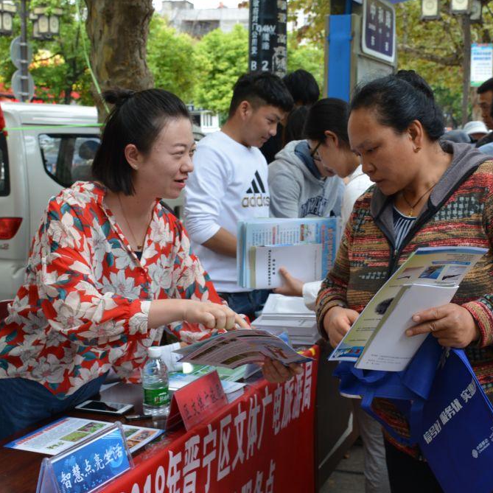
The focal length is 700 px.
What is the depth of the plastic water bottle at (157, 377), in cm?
216.4
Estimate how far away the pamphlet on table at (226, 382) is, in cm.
249.6
